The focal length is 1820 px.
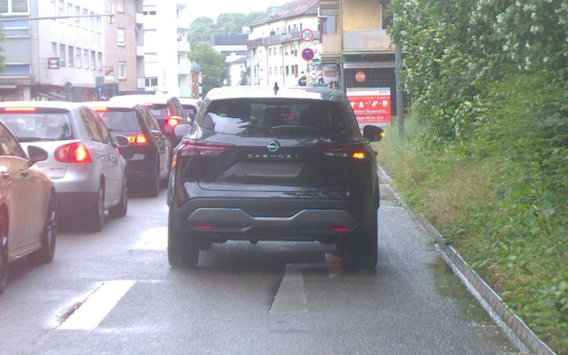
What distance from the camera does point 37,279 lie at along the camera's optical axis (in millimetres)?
14970

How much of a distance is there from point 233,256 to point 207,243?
24cm

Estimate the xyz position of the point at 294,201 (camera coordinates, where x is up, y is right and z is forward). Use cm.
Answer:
(-19, 9, 1480)

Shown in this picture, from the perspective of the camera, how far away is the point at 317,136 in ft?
48.7

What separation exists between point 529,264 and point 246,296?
3.45 m

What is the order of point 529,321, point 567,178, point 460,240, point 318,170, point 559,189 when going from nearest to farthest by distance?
point 529,321 < point 559,189 < point 567,178 < point 318,170 < point 460,240

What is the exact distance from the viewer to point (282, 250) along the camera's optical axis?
14868mm

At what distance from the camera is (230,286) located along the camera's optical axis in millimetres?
14731

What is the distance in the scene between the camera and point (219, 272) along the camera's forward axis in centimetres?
1560

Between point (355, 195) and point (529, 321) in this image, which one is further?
point (355, 195)

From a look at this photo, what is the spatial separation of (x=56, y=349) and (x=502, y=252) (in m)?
4.41

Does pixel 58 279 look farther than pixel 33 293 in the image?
Yes

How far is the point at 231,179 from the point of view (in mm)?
14791

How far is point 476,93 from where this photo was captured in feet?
81.4

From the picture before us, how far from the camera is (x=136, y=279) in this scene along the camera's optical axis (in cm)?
1496

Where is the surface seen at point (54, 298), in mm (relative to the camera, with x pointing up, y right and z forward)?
(-923, -1759, 14038)

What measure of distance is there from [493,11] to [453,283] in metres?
2.29

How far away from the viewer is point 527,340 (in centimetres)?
1139

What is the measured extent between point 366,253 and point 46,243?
8.95ft

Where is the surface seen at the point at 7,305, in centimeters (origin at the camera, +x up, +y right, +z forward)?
(-90, -197, 1302)

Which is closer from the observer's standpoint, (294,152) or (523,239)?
(523,239)

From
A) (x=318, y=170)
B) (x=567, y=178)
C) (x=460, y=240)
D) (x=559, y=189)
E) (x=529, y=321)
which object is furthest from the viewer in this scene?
(x=460, y=240)

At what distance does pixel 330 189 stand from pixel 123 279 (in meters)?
1.84
